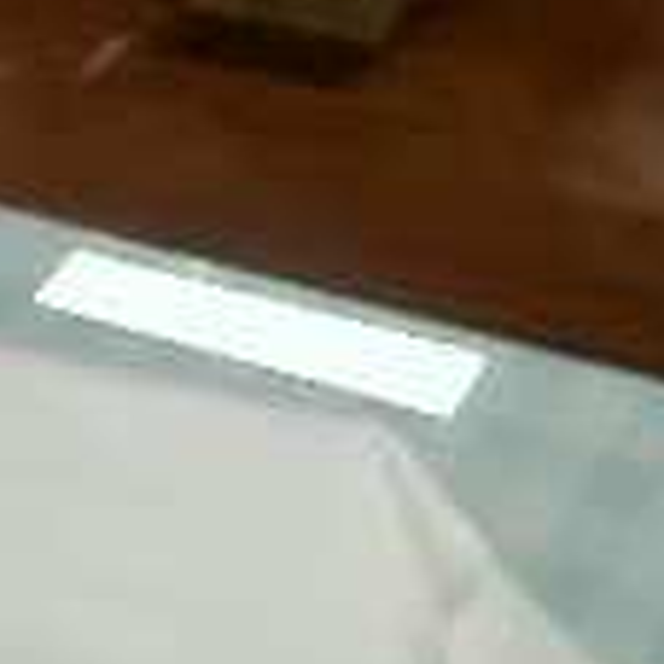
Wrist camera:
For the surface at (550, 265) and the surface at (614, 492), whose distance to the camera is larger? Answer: The surface at (550, 265)
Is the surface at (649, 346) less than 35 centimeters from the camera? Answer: No
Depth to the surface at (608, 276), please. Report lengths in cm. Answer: About 80.4 centimeters
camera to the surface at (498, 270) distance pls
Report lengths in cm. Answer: About 82.5 centimeters
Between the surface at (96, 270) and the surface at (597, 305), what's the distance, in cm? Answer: About 32.0 centimeters
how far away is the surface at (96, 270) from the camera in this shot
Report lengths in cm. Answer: About 87.7 centimeters
